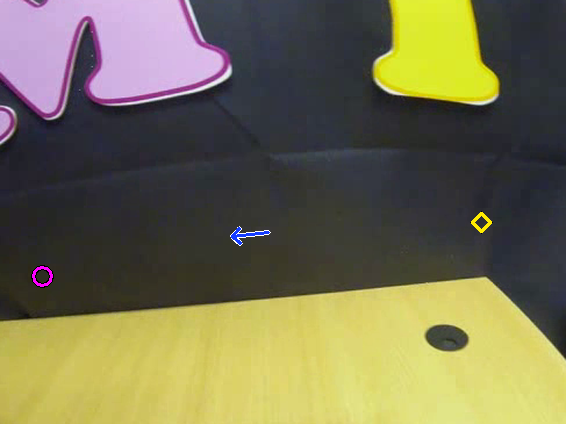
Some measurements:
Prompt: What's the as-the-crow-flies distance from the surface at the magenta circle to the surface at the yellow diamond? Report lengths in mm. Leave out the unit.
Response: 629

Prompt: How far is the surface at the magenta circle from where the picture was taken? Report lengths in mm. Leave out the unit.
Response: 449

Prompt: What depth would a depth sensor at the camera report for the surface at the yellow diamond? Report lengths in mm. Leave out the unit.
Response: 472

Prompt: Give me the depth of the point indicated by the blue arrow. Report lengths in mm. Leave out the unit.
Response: 453

